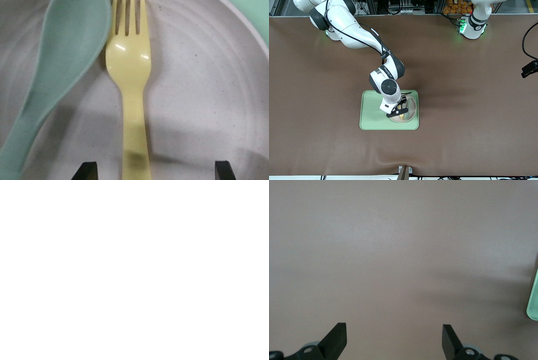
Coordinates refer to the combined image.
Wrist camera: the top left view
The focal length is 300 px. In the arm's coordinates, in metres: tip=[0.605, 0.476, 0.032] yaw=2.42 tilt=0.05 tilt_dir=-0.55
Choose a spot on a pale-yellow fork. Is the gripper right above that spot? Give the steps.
Pale-yellow fork: pixel (129, 71)
Spot straight below the gripper: (160, 153)
Offset right in the picture ~ -0.016 m
Offset up in the picture ~ 0.056 m
Picture right, in the arm's axes = (cos(yaw), sin(yaw)) = (cos(2.42), sin(2.42)) = (-0.751, 0.661)
Picture up, in the arm's axes = (-sin(yaw), cos(yaw)) = (-0.661, -0.751)
Move = offset right * picture right + offset up * picture up = -0.016 * (-0.751, 0.661) + 0.056 * (-0.661, -0.751) = (-0.025, -0.053) m
Goal = tip + move = (0.605, 0.476) + (-0.025, -0.053) = (0.580, 0.423) m
Length of the move = sqrt((-0.025)**2 + (-0.053)**2) = 0.059 m
Lined up (within 0.02 m)? 0.059 >= 0.02, so no
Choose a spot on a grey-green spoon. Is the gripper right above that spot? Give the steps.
Grey-green spoon: pixel (55, 71)
Spot straight below the gripper: (160, 153)
Offset right in the picture ~ -0.058 m
Offset up in the picture ~ 0.055 m
Picture right, in the arm's axes = (cos(yaw), sin(yaw)) = (cos(2.42), sin(2.42)) = (-0.751, 0.661)
Picture up, in the arm's axes = (-sin(yaw), cos(yaw)) = (-0.661, -0.751)
Move = offset right * picture right + offset up * picture up = -0.058 * (-0.751, 0.661) + 0.055 * (-0.661, -0.751) = (0.007, -0.080) m
Goal = tip + move = (0.605, 0.476) + (0.007, -0.080) = (0.612, 0.396) m
Length of the move = sqrt(0.007**2 + (-0.080)**2) = 0.080 m
Lined up (within 0.02 m)? 0.080 >= 0.02, so no
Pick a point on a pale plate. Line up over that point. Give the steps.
Pale plate: pixel (219, 103)
Spot straight below the gripper: (160, 153)
Offset right in the picture ~ 0.038 m
Offset up in the picture ~ 0.033 m
Picture right, in the arm's axes = (cos(yaw), sin(yaw)) = (cos(2.42), sin(2.42)) = (-0.751, 0.661)
Picture up, in the arm's axes = (-sin(yaw), cos(yaw)) = (-0.661, -0.751)
Move = offset right * picture right + offset up * picture up = 0.038 * (-0.751, 0.661) + 0.033 * (-0.661, -0.751) = (-0.050, 0.000) m
Goal = tip + move = (0.605, 0.476) + (-0.050, 0.000) = (0.555, 0.476) m
Length of the move = sqrt((-0.050)**2 + 0.000**2) = 0.050 m
Lined up already (within 0.02 m)? 0.050 >= 0.02, so no
